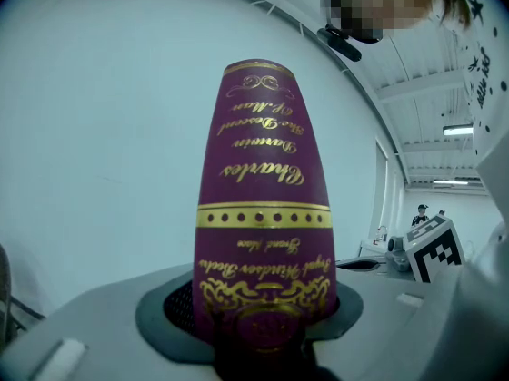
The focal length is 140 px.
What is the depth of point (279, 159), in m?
0.066
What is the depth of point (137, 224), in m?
0.417
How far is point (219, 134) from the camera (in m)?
0.076
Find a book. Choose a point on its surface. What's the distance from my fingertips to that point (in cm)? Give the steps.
Where the fingertips would meet: at (260, 258), depth ≈ 11.0 cm
Book: at (262, 190), depth ≈ 6.2 cm
Forward = object depth - fingertip depth = 6.2 - 11.0 = -4.8 cm
Right of the fingertips ≈ -0.3 cm
Down from the fingertips ≈ -5.5 cm
Total distance = √(forward² + right² + down²) = √((-4.8)² + (-0.3)² + (-5.5)²) = 7.3 cm
